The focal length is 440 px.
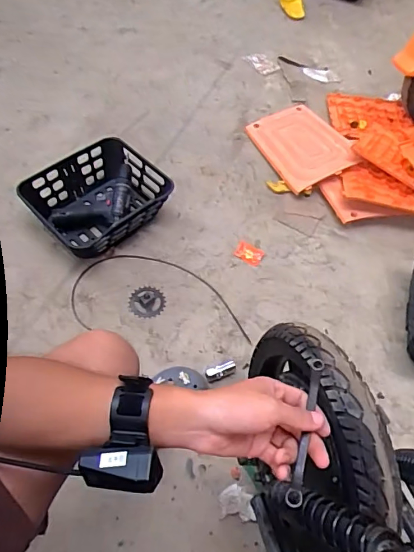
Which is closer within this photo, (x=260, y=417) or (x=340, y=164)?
(x=260, y=417)

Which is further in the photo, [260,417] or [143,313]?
[143,313]

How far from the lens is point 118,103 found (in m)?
1.542

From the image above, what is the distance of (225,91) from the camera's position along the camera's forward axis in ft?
5.156

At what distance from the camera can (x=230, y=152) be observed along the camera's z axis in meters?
1.429

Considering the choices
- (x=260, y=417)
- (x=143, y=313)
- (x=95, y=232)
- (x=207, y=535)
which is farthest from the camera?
(x=95, y=232)

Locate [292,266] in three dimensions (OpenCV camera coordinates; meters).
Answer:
(0.228, -0.026, 1.175)

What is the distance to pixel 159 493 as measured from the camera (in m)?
0.841

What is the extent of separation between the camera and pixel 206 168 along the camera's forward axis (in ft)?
4.414

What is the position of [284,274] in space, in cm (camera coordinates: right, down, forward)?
(20.2, -0.4, 115.4)

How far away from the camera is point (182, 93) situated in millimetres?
1591

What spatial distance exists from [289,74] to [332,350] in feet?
4.493

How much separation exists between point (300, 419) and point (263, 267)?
767mm

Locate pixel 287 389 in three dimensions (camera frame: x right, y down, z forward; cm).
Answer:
(8.1, 11.5, 44.6)

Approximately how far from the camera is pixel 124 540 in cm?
79.9

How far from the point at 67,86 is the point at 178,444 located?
1.474 meters

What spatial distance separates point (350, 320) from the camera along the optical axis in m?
1.111

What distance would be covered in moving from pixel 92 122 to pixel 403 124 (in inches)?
41.58

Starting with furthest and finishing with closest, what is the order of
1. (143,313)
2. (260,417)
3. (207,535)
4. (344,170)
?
(344,170)
(143,313)
(207,535)
(260,417)

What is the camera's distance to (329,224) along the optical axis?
1267 mm

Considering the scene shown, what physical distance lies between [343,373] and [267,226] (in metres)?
0.704

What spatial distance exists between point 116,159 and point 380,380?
897 mm
